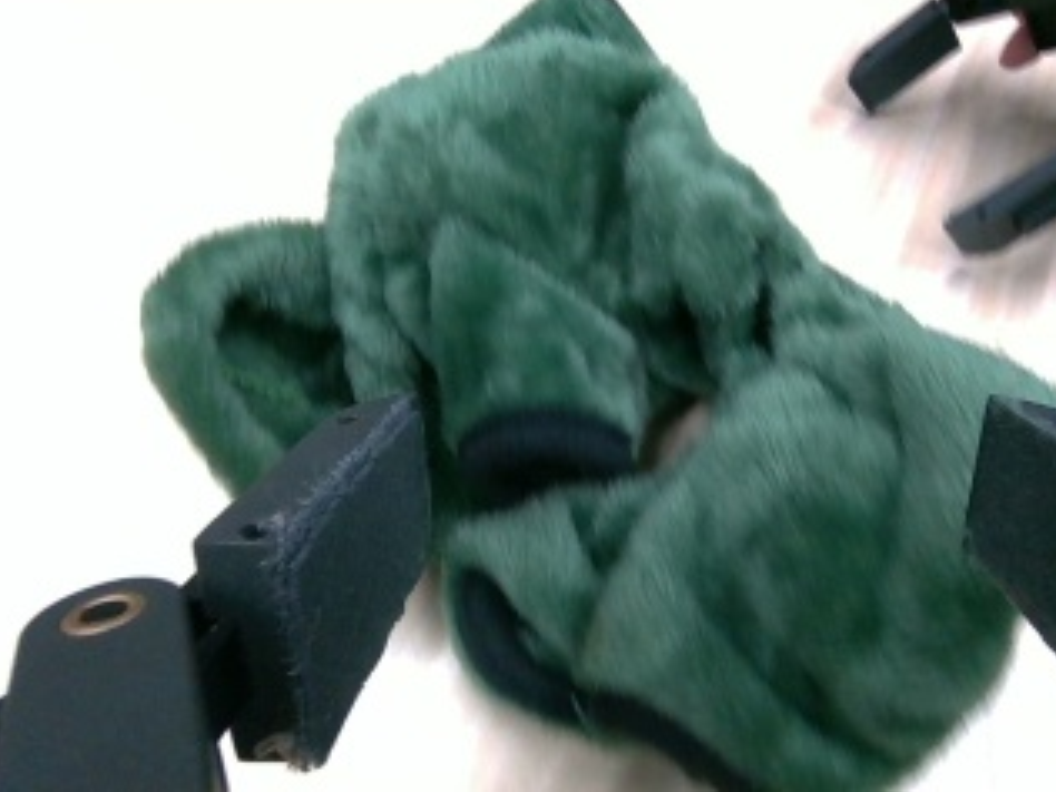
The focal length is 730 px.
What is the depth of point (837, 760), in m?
0.134
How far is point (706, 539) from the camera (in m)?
0.142
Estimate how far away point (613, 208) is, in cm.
18.3
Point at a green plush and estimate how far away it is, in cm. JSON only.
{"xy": [720, 599], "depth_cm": 13.9}
